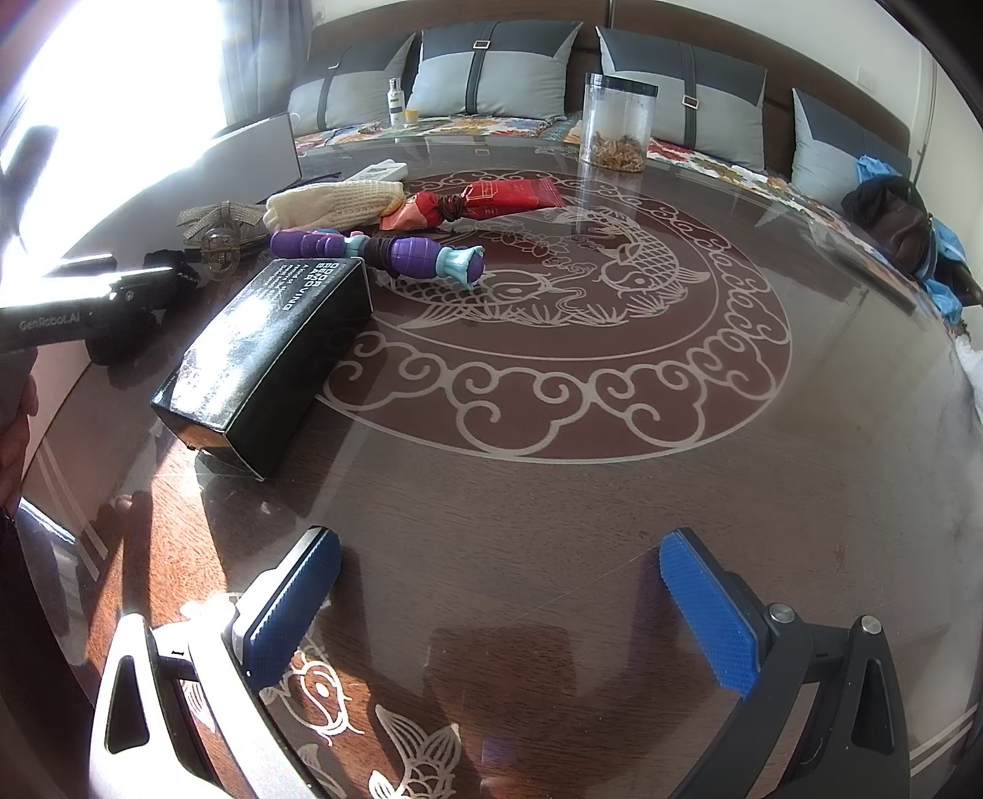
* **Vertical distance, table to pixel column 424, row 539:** 0 mm
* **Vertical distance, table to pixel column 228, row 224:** 37 mm
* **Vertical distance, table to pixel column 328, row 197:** 37 mm
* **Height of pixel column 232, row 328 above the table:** 35 mm
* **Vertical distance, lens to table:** 114 mm
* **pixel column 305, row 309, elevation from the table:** 34 mm
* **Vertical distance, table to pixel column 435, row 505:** 0 mm
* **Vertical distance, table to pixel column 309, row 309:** 34 mm
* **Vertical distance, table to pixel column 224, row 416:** 35 mm
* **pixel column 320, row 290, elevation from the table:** 34 mm
